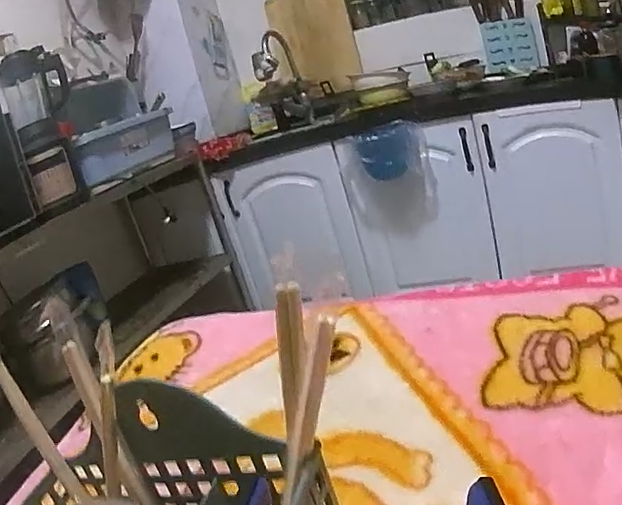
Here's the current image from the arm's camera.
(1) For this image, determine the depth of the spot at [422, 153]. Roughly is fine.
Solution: around 5 feet
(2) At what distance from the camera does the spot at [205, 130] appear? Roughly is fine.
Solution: around 6 feet
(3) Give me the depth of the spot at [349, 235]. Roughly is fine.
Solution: around 5 feet
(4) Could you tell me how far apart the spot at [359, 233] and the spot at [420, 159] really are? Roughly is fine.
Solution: around 1 foot
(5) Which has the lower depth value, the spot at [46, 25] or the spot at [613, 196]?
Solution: the spot at [613, 196]
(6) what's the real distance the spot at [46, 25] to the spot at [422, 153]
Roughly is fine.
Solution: around 4 feet
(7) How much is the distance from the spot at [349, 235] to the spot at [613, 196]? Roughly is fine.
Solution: around 3 feet
